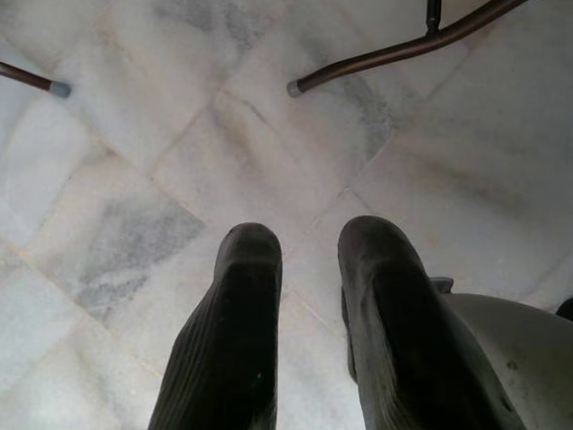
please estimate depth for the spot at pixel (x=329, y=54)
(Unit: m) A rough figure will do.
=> 0.68 metres
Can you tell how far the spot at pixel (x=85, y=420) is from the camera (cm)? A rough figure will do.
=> 66 centimetres
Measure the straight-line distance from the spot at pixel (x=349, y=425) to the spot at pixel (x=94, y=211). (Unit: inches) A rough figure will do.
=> 22 inches
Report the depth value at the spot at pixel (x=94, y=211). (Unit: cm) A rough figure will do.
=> 69 centimetres
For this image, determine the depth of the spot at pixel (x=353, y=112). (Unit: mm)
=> 670 millimetres
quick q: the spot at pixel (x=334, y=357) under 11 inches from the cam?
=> no
